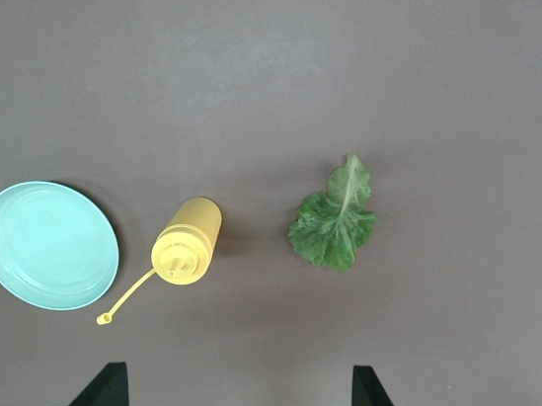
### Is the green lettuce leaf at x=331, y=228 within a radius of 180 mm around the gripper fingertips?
no

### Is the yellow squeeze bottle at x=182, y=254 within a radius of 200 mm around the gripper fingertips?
no

